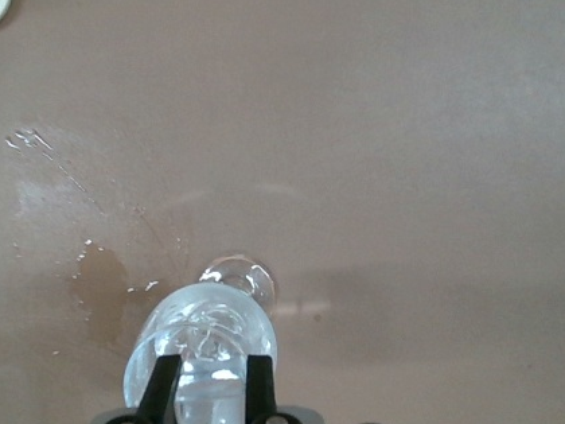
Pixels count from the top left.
Pixel (546,182) lies at roughly 17 inches from the camera.
Pixel (546,182) and pixel (182,338) sit about 14 inches from each other.
Pixel (45,335) sits 17 inches from the camera.
The estimated distance from pixel (441,337) to pixel (45,335) is 13 inches.
Comparing how far pixel (538,160) and pixel (182,338) are from the camera, the farther is pixel (538,160).
Pixel (452,292) is at a depth of 17 inches.
Looking through the camera, pixel (283,224) is about 17 inches away.
Pixel (452,292) lies at a distance from pixel (283,224) of about 6 inches.
